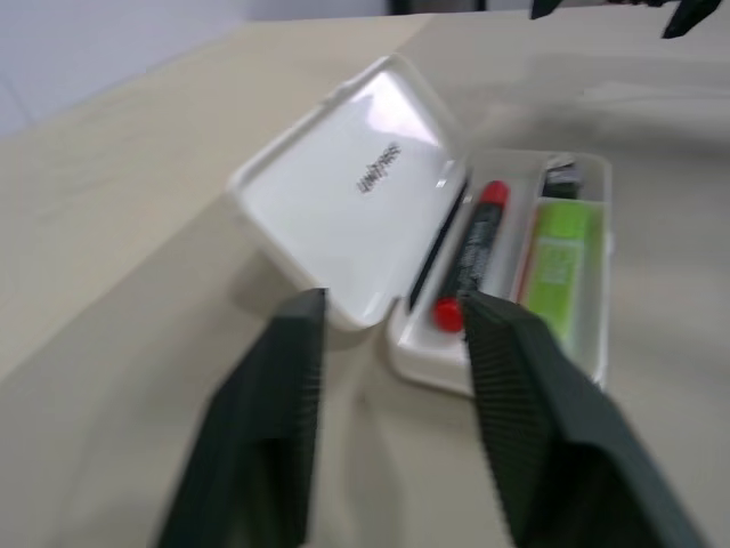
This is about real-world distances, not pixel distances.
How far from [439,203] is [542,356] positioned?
0.206 meters

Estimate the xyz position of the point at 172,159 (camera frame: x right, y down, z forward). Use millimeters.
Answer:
(-182, -111, 424)

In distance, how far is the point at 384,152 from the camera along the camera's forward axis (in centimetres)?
24.9

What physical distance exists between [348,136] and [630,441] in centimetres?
19.8

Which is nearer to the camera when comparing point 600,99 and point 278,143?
point 278,143

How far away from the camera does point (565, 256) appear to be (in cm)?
22.5

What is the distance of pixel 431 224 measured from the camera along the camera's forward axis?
256 millimetres

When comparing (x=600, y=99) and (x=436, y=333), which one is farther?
(x=600, y=99)

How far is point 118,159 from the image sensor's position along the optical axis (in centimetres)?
44.4

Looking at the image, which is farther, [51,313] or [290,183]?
[51,313]

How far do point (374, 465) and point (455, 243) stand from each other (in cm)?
13.5

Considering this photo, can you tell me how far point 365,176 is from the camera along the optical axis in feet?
0.763

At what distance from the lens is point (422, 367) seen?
0.593ft

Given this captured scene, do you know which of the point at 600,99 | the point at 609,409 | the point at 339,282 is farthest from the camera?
the point at 600,99

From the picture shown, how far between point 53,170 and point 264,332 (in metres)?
0.486

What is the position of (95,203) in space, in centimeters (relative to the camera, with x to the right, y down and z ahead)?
(-22.6, -6.1, 37.3)

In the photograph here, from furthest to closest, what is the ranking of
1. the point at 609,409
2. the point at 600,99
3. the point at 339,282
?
the point at 600,99 > the point at 339,282 > the point at 609,409

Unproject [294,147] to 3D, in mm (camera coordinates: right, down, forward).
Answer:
(-32, -58, 204)

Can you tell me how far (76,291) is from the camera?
0.895 feet

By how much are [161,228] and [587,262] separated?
11.04 inches

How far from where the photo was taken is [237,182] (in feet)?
0.565

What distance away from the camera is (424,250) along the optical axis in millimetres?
240
